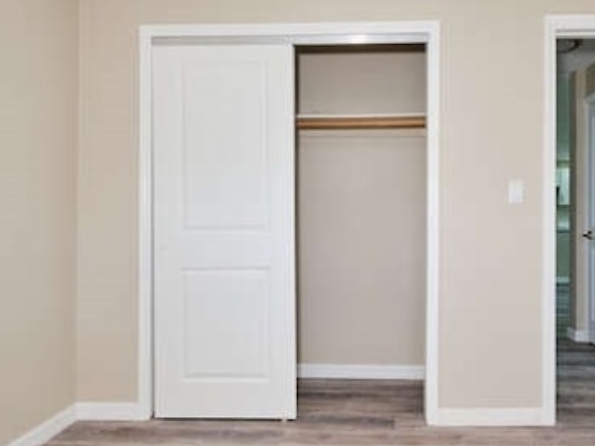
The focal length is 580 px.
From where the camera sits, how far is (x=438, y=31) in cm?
289

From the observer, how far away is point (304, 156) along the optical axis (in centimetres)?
394

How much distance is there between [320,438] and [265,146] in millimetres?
1489

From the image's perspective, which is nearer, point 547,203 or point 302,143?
point 547,203

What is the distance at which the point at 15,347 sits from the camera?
2684mm

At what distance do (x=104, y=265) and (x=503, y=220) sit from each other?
2.08 metres

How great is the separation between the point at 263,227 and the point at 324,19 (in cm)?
112

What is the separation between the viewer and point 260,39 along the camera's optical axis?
10.1ft

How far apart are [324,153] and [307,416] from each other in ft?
5.63

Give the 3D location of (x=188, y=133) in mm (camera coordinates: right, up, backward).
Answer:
(-558, 469, -3120)

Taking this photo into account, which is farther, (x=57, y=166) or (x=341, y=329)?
(x=341, y=329)

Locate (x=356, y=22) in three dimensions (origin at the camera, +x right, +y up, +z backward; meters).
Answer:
(0.31, 1.03, -2.96)

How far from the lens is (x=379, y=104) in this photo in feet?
12.5

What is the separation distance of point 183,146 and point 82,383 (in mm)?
1345

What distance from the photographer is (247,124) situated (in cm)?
308

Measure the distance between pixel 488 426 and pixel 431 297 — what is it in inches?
27.9

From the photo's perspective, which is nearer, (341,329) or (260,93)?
(260,93)

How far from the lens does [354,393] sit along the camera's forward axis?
352 cm

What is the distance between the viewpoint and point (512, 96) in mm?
2834

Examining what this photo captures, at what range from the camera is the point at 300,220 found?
3970mm

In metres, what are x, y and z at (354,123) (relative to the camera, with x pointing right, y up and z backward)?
(0.38, 0.65, -3.74)
